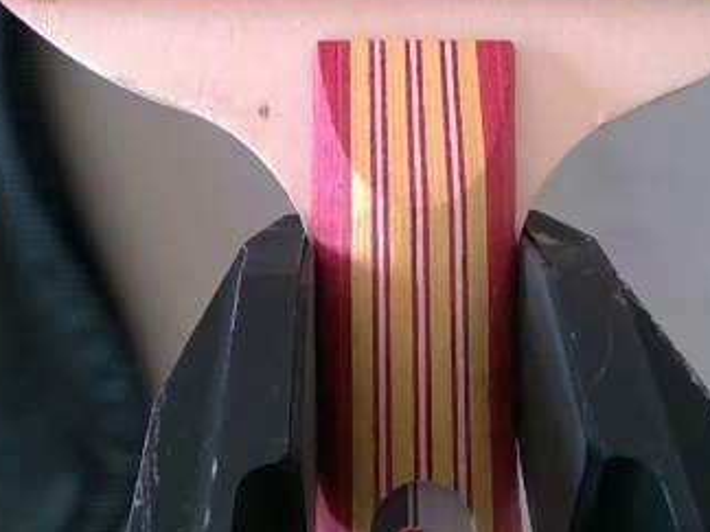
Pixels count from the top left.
> Tell me the distance from the viewpoint to pixel (x=301, y=101).
a. 19.8 centimetres b. 6.1 centimetres c. 35.7 centimetres d. 10.9 centimetres
d
> Tell me the distance from the viewpoint to pixel (x=369, y=82).
a. 22.6 centimetres b. 10.6 centimetres
b
> Tell me the distance from the viewpoint to pixel (x=386, y=347).
a. 17.8 centimetres b. 48.9 centimetres c. 10.7 centimetres d. 29.5 centimetres
c
